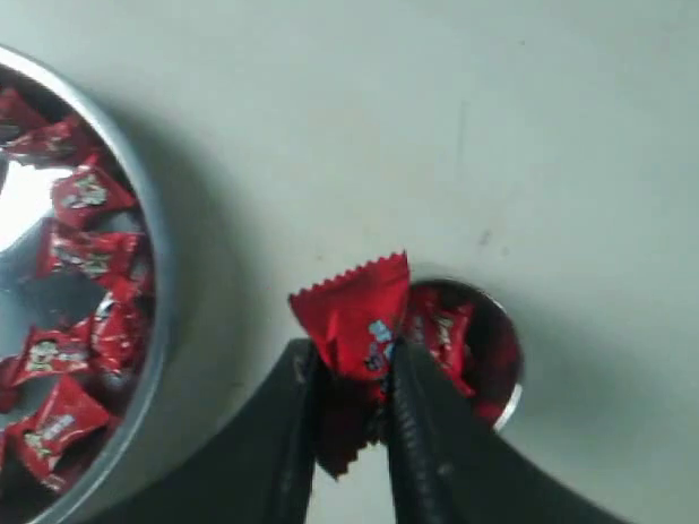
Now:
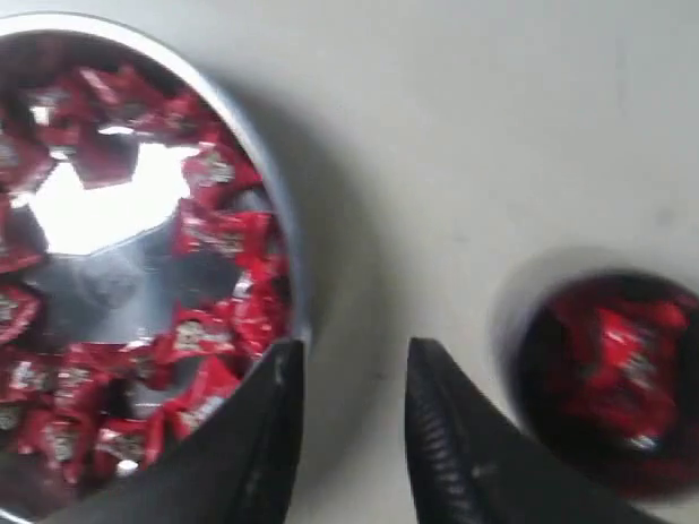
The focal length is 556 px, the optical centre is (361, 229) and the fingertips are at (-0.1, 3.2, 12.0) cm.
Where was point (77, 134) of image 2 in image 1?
out of view
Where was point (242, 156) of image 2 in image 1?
[119, 179]
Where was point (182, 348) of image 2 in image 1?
[33, 368]
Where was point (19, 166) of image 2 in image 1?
out of view
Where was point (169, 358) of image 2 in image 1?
[18, 380]
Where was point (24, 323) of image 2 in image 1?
out of view
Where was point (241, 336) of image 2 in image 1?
[98, 354]
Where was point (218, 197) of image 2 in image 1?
[88, 219]
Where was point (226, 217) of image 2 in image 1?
[94, 238]
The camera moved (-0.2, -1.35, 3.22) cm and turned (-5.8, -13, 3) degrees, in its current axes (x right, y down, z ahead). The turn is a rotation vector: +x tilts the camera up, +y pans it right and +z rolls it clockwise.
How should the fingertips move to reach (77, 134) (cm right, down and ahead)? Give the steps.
Match in image 1: out of view, so can't triangulate
Depth: about 26.1 cm
Right of the camera = (x - centre x) * depth / focal length = (77 - 361) * 26.1 / 556 = -13.3 cm
Down from the camera = (y - centre y) * depth / focal length = (134 - 229) * 26.1 / 556 = -4.5 cm
Offset = (right, down, depth) - fingertips = (-13.3, -4.5, 26.1) - (-0.1, 3.2, 12.0) = (-13.2, -7.7, 14.1) cm
Between the fingers? no
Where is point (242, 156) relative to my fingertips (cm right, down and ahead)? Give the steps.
Match in image 1: (119, 179)
Lens distortion: small, but the parallax is too slight for a reliable depth
Depth: about 24.8 cm
Right of the camera = (x - centre x) * depth / focal length = (242 - 361) * 24.8 / 556 = -5.3 cm
Down from the camera = (y - centre y) * depth / focal length = (156 - 229) * 24.8 / 556 = -3.3 cm
Offset = (right, down, depth) - fingertips = (-5.3, -3.3, 24.8) - (-0.1, 3.2, 12.0) = (-5.2, -6.5, 12.8) cm
Between the fingers? no
